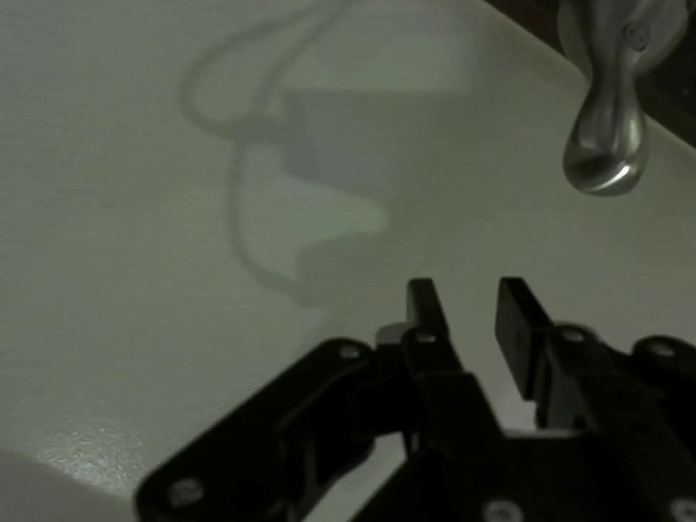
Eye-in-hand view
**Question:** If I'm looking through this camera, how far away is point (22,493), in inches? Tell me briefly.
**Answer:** Seen from the camera, point (22,493) lies at a depth of 10.4 in.

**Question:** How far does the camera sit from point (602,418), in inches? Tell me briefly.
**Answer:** In this image, the depth of point (602,418) is roughly 3.5 in.

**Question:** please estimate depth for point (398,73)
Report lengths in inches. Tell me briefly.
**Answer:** Measured from the camera, point (398,73) is 11.9 in away.

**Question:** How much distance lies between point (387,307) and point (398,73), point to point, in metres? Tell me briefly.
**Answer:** The 3D distance between point (387,307) and point (398,73) comes to 0.133 m.

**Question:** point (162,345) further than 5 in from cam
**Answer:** yes

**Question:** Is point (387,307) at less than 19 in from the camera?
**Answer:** yes

